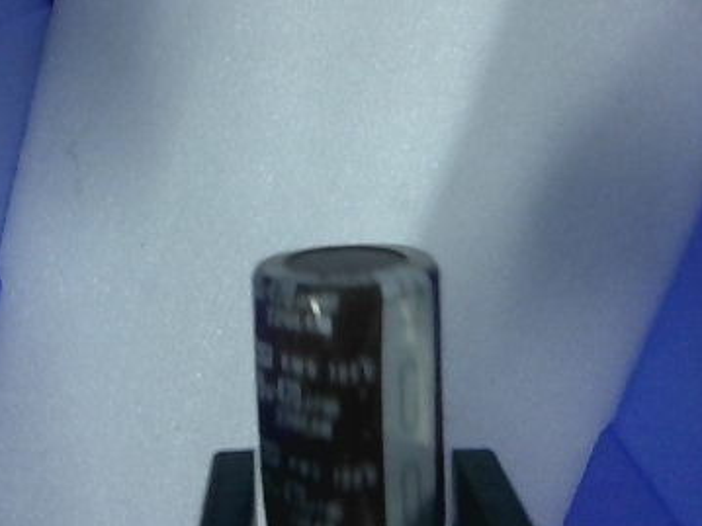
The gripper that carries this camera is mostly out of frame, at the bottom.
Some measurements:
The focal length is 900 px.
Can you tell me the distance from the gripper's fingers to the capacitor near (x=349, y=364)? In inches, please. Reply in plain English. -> Straight-line range from the fingertips to the capacitor near (x=349, y=364): 1.4 in.
